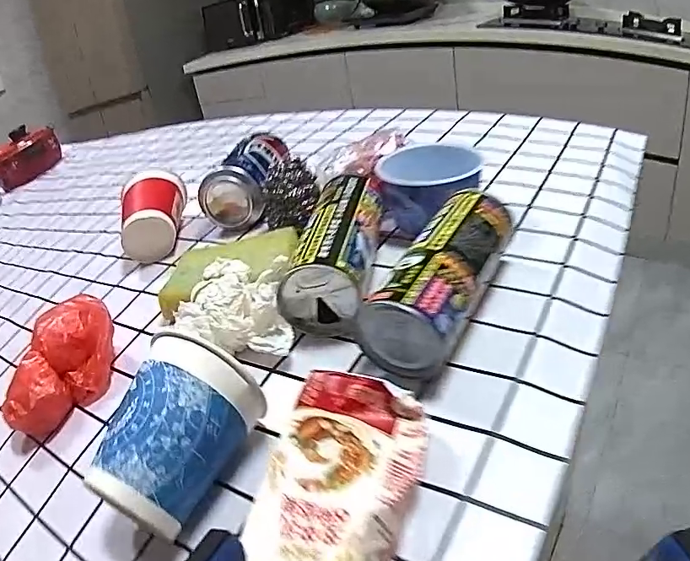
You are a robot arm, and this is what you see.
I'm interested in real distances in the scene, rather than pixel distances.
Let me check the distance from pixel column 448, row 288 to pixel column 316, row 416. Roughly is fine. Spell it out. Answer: ten centimetres
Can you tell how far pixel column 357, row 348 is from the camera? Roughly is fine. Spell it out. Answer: thirty-one centimetres
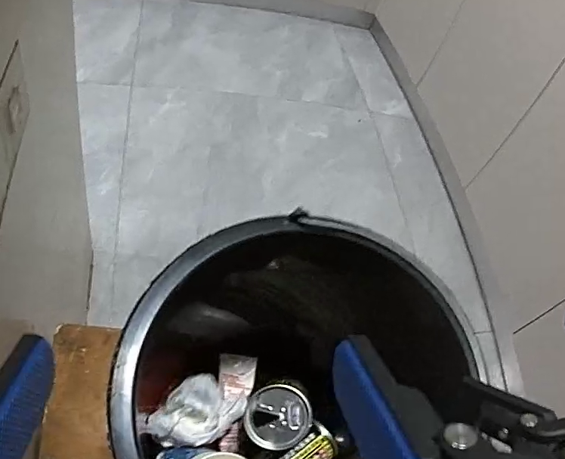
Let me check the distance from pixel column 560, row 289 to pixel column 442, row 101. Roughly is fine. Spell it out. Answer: seventy-one centimetres
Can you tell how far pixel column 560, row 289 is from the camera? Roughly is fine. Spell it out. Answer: ninety-four centimetres
